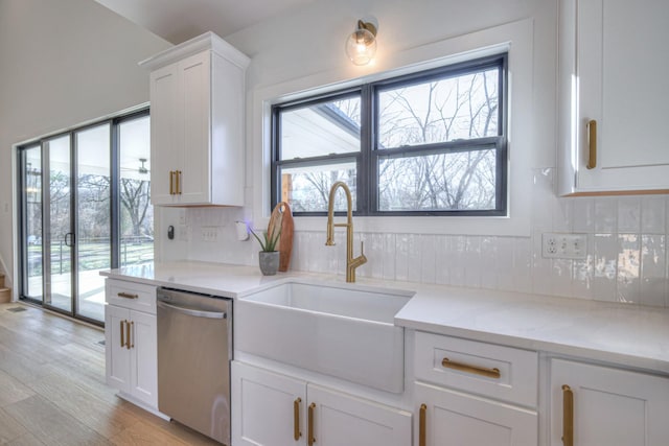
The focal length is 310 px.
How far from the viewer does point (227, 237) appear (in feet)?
7.82

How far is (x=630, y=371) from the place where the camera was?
2.65 ft

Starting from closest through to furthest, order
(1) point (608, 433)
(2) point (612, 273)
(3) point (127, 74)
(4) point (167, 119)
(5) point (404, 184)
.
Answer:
(1) point (608, 433), (2) point (612, 273), (5) point (404, 184), (4) point (167, 119), (3) point (127, 74)

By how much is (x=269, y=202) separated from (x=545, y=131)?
5.50 ft

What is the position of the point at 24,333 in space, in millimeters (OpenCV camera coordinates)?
(-3152, 1127, 3139)

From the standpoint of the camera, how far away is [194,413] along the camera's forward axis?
1602 mm

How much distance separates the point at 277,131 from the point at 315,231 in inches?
32.6

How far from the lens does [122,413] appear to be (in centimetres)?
188

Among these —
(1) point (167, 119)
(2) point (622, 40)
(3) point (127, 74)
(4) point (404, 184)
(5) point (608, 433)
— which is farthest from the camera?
(3) point (127, 74)

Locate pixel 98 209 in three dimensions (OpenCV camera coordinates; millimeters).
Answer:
(-2531, -146, 3314)

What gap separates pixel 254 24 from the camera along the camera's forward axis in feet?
7.36

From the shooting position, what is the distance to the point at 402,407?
1.10m

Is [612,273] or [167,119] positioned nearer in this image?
[612,273]

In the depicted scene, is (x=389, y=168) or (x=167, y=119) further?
(x=167, y=119)

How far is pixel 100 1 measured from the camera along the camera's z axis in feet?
6.50

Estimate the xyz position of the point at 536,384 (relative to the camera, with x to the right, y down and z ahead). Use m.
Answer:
(0.59, 0.47, 0.90)

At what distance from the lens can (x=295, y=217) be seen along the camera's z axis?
82.5 inches

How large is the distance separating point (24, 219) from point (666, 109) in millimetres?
6203

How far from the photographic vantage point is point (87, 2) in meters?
3.20

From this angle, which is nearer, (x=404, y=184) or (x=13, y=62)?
(x=404, y=184)

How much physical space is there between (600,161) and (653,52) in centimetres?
36

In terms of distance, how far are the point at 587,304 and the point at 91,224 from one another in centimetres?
429

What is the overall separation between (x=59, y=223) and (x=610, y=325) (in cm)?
508
